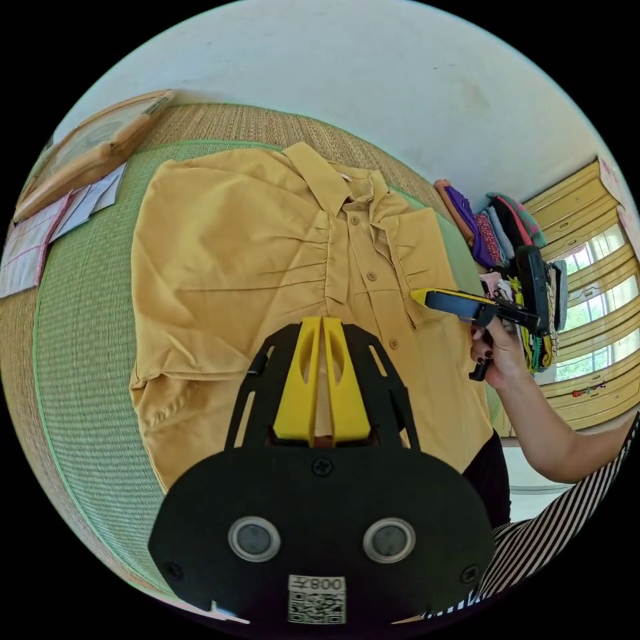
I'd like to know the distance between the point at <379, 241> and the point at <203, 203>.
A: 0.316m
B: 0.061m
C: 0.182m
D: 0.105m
A
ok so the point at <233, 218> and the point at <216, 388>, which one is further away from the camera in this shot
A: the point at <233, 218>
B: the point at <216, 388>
A
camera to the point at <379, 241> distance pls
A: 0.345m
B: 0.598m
A
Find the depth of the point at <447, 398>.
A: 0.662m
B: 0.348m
B
